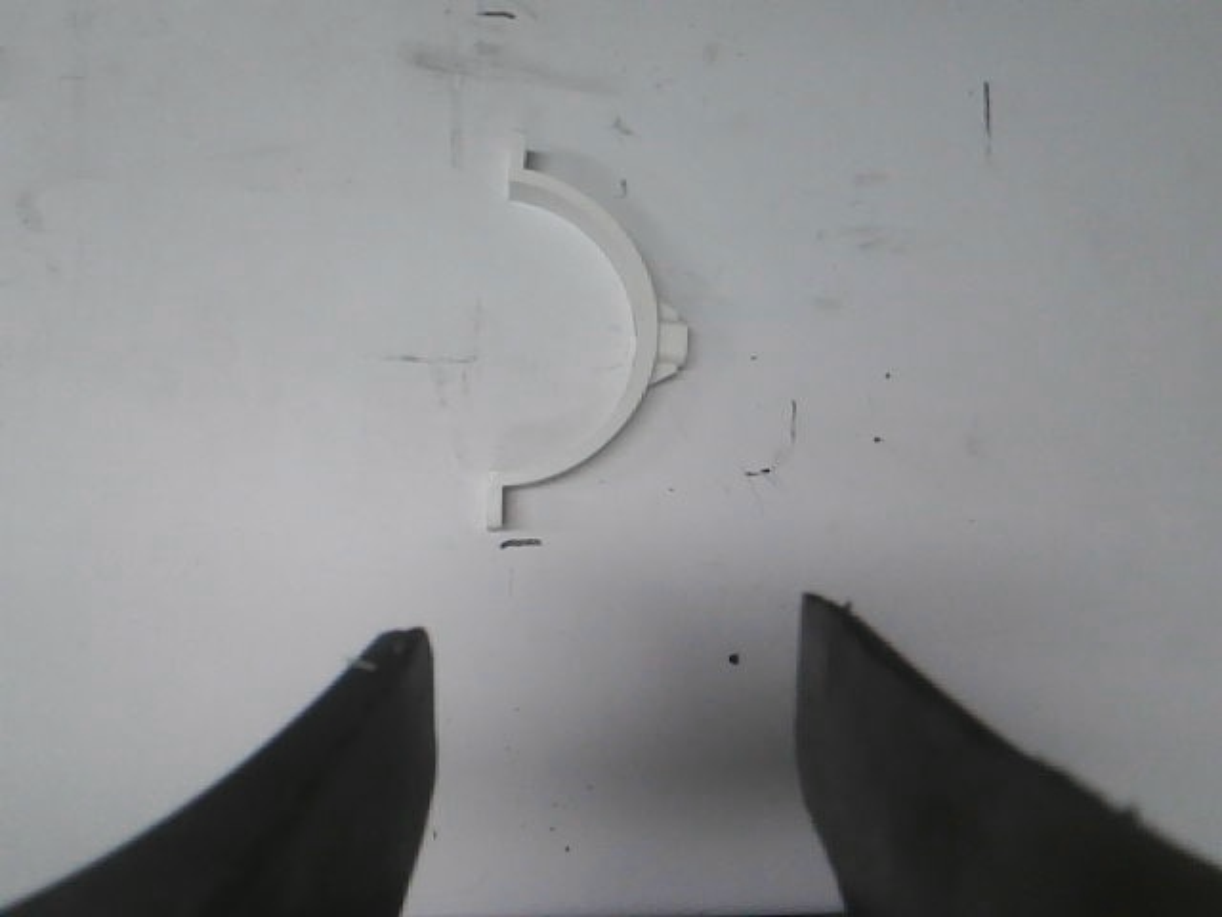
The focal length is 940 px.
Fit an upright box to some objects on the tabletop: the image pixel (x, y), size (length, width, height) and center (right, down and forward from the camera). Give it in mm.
- white plastic semicircular bracket: [659, 335]; [146, 73, 18]; [-8, -45, 360] mm

